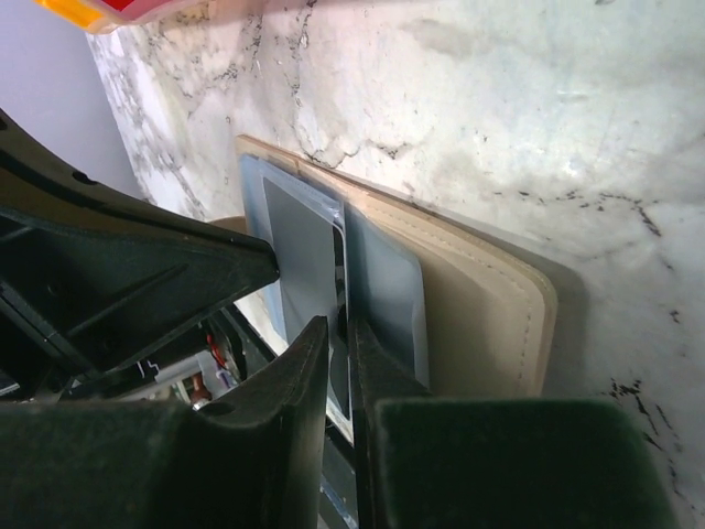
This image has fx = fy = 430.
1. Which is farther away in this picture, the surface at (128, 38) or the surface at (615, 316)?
The surface at (128, 38).
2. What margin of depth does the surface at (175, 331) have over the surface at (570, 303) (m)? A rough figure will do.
Approx. 0.10 meters.
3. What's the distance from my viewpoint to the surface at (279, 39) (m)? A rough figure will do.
Approx. 0.13 meters.
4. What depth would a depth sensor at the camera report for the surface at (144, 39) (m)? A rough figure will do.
Approx. 0.27 meters.
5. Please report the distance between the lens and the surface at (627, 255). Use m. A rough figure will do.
Approx. 0.07 meters.
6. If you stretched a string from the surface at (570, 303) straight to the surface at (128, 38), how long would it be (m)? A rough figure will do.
Approx. 0.35 meters.
